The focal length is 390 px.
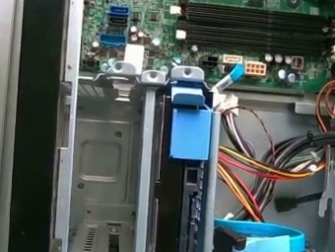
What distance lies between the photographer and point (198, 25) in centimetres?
34.4

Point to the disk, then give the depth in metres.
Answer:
(183, 193), 0.209 metres

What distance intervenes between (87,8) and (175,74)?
171 millimetres

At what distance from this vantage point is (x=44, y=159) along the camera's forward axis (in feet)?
0.589

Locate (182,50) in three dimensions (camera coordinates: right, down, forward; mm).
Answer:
(13, -67, 347)

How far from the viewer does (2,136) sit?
34.5 cm

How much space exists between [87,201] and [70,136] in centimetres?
17.7

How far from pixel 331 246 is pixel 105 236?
21.2 centimetres

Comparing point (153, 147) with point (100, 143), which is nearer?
point (153, 147)

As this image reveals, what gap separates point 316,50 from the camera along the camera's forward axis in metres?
0.358

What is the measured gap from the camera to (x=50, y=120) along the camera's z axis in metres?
0.180

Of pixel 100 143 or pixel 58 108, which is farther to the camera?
pixel 100 143

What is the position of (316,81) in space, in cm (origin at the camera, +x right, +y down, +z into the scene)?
(13.8, -4.1, 36.5)

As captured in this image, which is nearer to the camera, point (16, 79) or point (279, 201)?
point (16, 79)

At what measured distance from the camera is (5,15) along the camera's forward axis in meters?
0.345

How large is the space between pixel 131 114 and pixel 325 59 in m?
0.186

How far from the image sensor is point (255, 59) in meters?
0.354

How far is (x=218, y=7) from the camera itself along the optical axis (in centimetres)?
34.6
